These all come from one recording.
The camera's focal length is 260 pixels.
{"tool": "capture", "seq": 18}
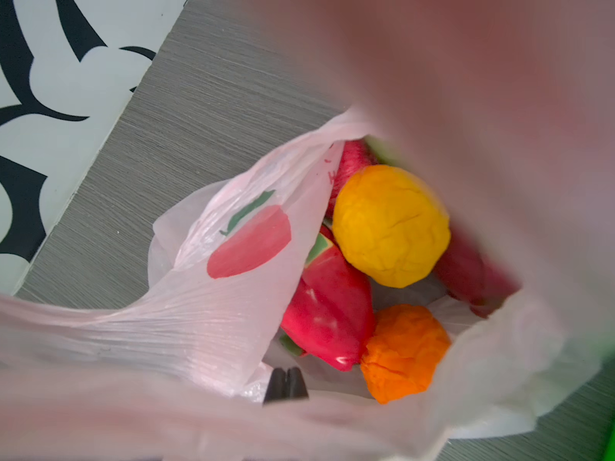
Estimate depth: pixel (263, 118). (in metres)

0.305

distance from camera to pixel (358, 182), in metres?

0.157

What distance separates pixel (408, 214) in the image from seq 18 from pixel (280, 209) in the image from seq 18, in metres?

0.070

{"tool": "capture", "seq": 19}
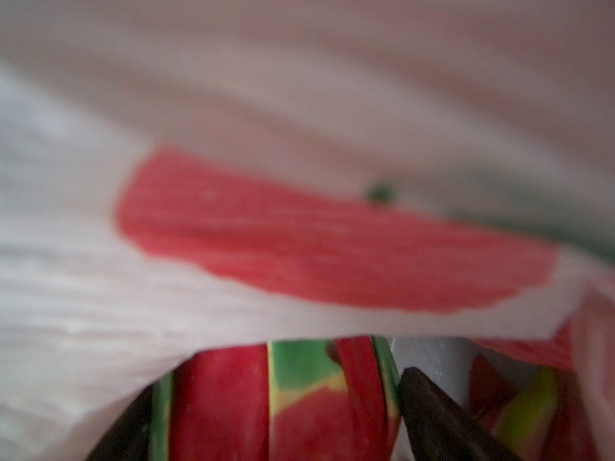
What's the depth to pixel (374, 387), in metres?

0.082

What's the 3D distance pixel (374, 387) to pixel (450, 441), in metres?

0.022

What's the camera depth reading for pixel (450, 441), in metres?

0.066

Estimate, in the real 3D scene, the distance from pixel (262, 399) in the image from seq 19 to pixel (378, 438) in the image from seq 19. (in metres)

0.037

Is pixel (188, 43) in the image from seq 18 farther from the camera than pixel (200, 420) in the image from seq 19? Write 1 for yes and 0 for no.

1

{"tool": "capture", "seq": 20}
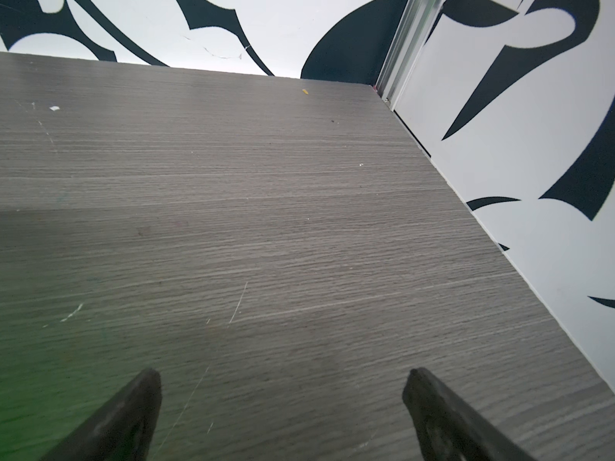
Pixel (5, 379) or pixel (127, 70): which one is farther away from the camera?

pixel (127, 70)

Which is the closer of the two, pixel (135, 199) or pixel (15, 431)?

pixel (15, 431)

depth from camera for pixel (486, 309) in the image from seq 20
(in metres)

0.209

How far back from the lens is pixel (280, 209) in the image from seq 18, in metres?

0.144

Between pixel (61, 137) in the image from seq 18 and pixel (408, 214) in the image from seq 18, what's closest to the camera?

pixel (408, 214) in the image from seq 18

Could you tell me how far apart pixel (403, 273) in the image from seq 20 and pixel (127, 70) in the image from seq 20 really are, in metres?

0.393

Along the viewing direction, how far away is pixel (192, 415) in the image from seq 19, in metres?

0.069

